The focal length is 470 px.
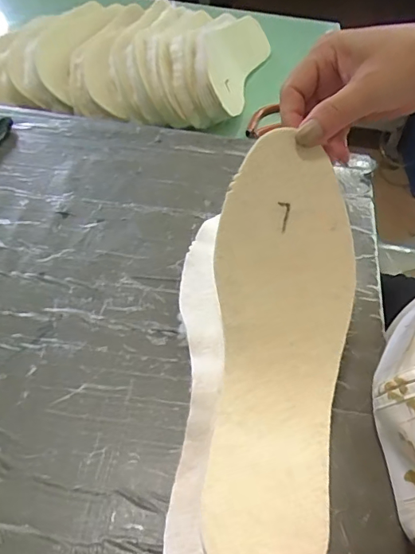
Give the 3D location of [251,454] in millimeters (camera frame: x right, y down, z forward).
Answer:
(25, 100, 257)

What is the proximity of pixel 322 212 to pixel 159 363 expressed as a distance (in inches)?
6.30

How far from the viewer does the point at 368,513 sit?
0.916ft

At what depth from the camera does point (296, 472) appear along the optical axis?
0.825 ft

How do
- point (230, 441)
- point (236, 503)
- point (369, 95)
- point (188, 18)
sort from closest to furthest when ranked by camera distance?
1. point (236, 503)
2. point (230, 441)
3. point (369, 95)
4. point (188, 18)

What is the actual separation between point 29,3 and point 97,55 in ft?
1.418

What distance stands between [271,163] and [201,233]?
0.104 metres

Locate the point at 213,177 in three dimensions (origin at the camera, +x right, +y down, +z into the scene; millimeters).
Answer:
(6, -99, 470)

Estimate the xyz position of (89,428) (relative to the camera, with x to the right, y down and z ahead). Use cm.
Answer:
(-7.9, 10.2, 31.4)

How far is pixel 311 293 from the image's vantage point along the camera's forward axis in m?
0.313

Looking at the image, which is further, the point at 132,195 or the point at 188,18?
the point at 188,18

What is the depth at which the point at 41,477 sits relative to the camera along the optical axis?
29.2cm

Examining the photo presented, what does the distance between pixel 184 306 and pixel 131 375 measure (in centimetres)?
6.5

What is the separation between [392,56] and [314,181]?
93 mm

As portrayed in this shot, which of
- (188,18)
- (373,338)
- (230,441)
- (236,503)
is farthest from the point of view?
(188,18)

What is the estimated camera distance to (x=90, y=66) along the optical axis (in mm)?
578

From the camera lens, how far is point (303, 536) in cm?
22.7

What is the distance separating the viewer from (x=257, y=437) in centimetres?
26.7

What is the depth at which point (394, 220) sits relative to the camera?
1.635 m

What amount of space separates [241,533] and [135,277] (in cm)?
22.4

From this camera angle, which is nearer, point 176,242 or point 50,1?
point 176,242

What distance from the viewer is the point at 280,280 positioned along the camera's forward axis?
312mm

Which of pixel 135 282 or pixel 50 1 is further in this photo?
pixel 50 1
